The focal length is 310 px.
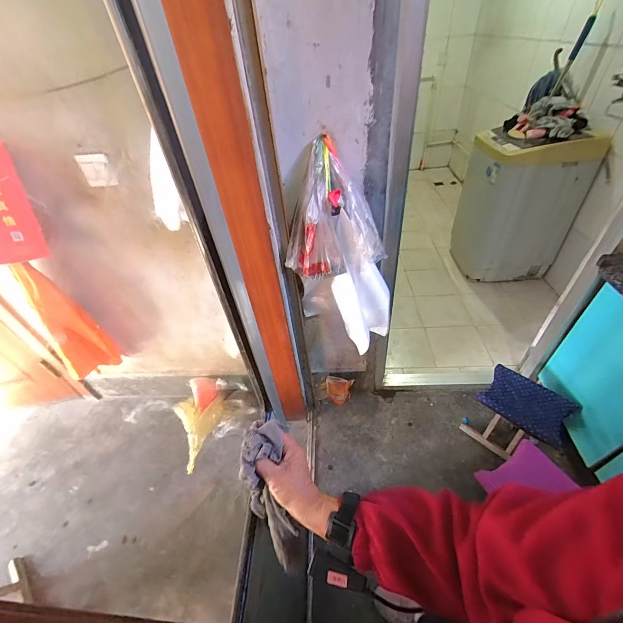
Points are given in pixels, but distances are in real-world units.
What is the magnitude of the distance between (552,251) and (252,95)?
1.899 metres

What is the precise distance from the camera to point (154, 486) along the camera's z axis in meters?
1.259

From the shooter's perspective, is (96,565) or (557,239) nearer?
(96,565)

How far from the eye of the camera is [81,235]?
0.963 m

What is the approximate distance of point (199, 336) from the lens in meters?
1.276

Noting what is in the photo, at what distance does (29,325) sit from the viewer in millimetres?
1216

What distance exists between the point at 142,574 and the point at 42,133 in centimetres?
137.8

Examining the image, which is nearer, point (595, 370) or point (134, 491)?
point (595, 370)

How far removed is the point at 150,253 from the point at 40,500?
1.163 meters

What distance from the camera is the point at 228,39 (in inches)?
21.63

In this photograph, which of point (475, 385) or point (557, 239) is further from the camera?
point (557, 239)

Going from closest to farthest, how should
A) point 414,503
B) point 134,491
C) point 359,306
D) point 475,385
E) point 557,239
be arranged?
point 414,503
point 359,306
point 134,491
point 475,385
point 557,239

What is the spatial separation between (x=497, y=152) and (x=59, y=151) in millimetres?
1839

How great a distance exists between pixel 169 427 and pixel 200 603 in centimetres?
69.8

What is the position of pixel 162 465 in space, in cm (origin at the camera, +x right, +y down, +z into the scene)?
(-64.3, 66.4, 133.3)

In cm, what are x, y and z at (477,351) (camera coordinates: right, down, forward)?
(87.2, 21.0, 162.3)

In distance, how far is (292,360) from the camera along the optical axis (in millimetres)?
1169

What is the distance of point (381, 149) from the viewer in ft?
2.606

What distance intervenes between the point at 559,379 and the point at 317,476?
1.044 metres

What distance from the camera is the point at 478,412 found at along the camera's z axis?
1.370 m

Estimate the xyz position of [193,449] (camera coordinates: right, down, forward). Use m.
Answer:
(-0.426, 0.498, 1.119)

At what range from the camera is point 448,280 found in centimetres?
205.9

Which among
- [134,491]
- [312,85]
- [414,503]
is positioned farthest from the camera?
[134,491]
